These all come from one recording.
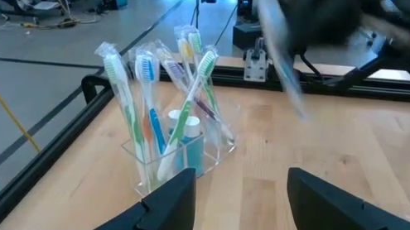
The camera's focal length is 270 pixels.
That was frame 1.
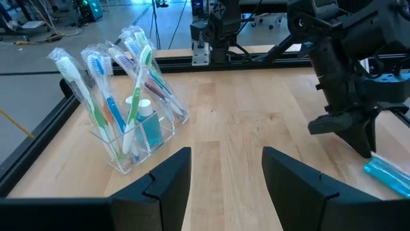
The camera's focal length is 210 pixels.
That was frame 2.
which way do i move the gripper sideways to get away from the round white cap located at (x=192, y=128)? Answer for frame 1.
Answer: right
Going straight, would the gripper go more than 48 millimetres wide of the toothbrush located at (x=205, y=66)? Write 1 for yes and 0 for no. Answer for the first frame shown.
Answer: 0
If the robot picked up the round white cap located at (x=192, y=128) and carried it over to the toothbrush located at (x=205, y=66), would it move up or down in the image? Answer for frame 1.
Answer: up
